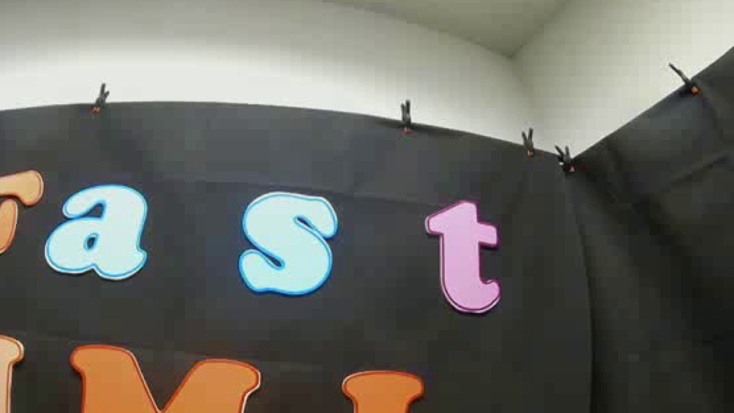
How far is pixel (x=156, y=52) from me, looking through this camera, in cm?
~150.2 cm
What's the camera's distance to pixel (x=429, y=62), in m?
~2.022 m
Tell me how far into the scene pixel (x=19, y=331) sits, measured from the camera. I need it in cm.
~61.5 cm
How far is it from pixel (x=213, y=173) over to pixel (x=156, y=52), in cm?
~103.0 cm
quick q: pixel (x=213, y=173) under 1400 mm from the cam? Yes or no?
Yes
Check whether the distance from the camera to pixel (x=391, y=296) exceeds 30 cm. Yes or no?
Yes
